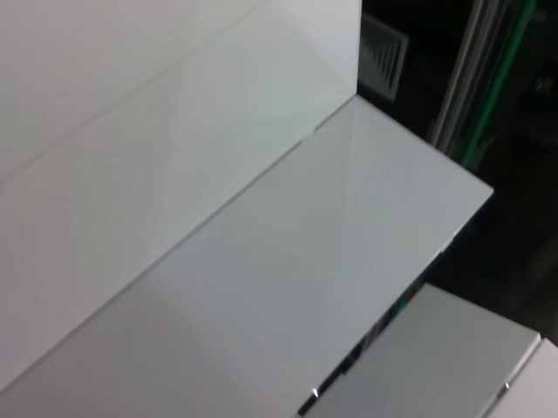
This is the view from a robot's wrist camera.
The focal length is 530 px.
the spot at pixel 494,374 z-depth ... 136 cm
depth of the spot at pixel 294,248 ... 106 cm
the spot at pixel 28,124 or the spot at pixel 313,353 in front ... The spot at pixel 28,124
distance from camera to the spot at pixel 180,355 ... 93 cm
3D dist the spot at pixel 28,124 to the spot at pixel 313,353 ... 60 cm
